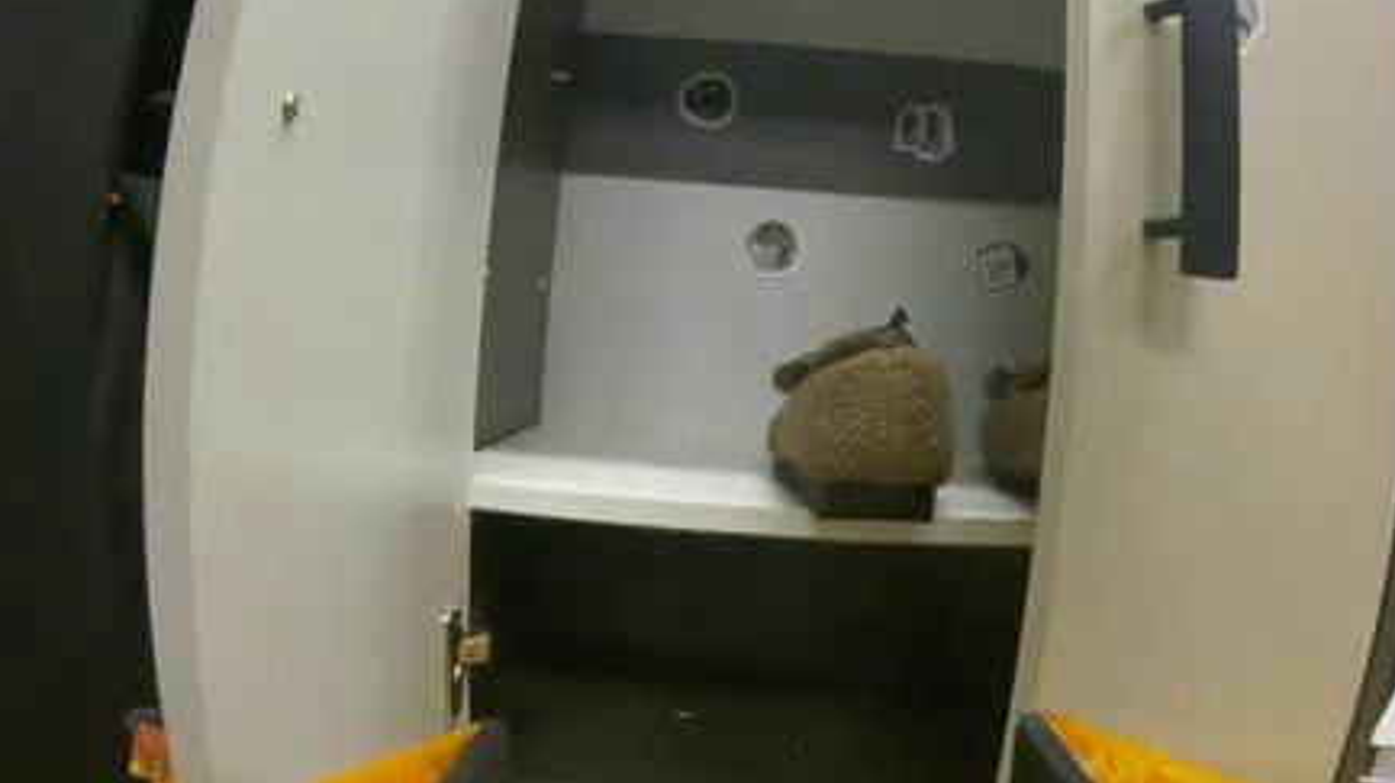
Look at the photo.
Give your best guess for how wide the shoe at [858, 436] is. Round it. 8 centimetres
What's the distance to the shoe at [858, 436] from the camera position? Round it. 42 centimetres
